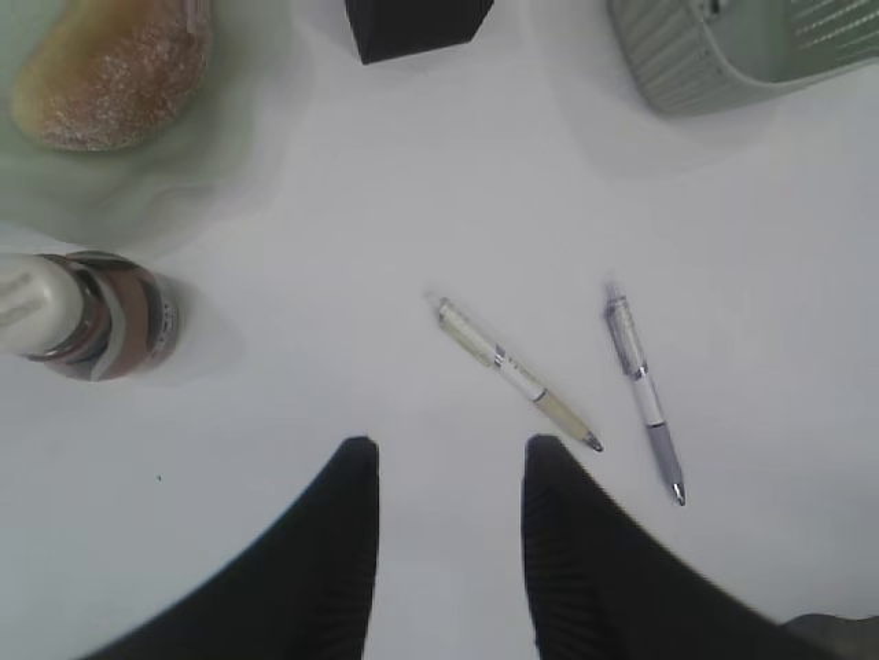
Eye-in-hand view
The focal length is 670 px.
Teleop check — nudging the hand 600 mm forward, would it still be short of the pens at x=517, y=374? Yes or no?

No

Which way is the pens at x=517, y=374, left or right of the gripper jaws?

Right for the pens at x=517, y=374.

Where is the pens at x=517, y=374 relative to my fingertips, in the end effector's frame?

You'd move 42 mm to the right, 113 mm down and 268 mm forward.

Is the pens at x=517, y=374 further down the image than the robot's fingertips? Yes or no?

No.

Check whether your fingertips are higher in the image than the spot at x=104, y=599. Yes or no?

Yes.

